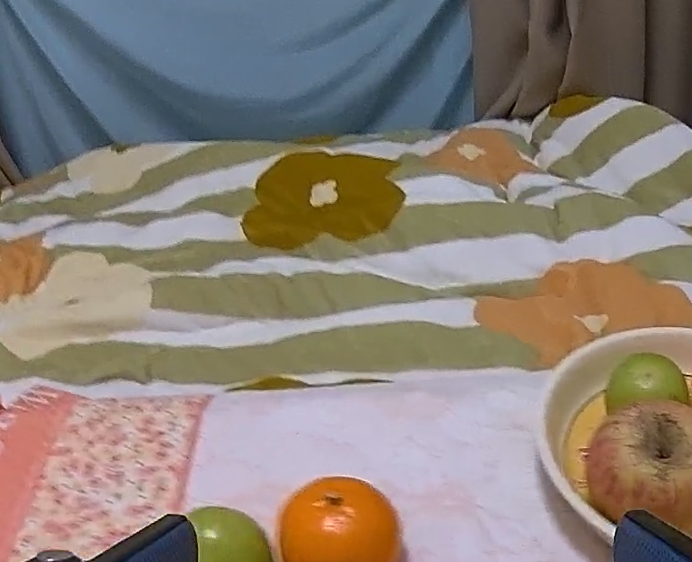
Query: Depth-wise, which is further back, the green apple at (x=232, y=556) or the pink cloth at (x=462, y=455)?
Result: The pink cloth.
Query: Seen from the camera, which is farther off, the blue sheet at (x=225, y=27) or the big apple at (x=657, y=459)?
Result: The blue sheet.
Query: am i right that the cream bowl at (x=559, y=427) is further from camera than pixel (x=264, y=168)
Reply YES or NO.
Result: NO.
